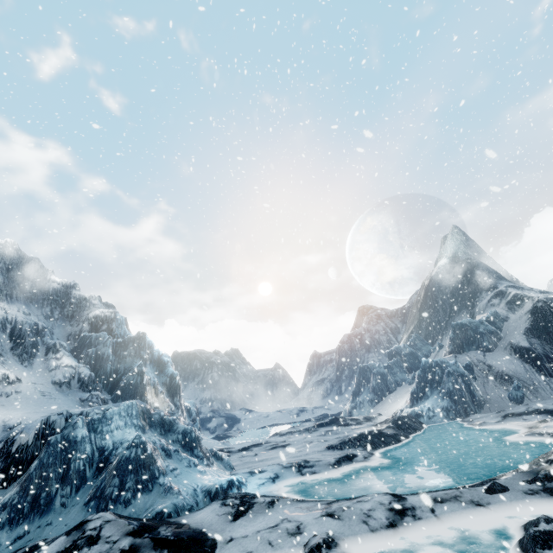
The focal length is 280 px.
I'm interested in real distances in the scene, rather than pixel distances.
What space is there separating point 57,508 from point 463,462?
19.0 metres

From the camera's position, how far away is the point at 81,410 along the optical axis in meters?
16.2

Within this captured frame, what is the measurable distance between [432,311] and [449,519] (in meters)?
51.2

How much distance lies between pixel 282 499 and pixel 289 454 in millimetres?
11077

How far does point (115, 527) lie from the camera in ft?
29.0

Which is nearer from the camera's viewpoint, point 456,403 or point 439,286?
point 456,403

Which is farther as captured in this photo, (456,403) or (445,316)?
(445,316)

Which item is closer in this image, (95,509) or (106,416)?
(95,509)

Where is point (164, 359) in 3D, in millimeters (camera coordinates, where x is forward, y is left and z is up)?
(36688, 14847, -10949)

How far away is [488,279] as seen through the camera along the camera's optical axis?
46812 mm

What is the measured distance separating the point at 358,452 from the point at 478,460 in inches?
265

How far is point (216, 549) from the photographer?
26.6 feet

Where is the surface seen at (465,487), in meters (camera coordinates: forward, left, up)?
(9.69, -6.61, -7.40)

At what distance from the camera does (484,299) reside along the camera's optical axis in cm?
4381

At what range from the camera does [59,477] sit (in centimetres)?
1284

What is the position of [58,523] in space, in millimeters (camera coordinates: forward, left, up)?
(11352, 8957, -10128)

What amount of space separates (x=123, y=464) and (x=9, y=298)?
31.5m

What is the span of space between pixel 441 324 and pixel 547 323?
63.4 ft

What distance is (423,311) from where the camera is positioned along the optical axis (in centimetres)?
5447

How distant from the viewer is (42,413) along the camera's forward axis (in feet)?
64.4

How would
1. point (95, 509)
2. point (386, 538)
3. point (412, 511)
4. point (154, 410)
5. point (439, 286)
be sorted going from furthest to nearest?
point (439, 286) → point (154, 410) → point (95, 509) → point (412, 511) → point (386, 538)

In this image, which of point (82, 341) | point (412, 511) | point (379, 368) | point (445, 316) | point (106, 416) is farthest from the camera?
point (445, 316)

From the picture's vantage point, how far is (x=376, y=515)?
8516 mm
